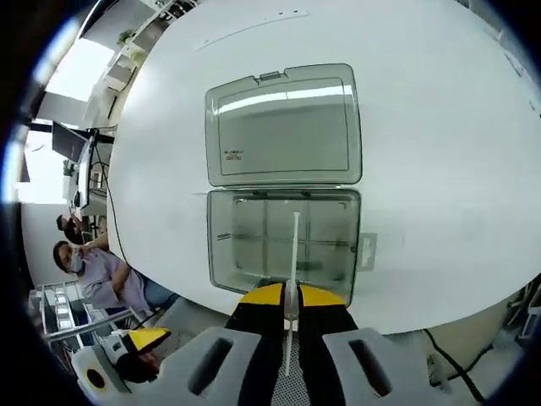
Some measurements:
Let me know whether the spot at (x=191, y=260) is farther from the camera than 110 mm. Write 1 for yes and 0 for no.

1

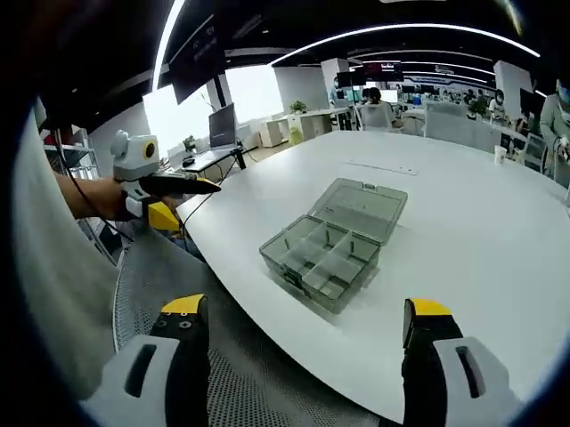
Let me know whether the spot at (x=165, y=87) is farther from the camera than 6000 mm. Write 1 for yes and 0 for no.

0

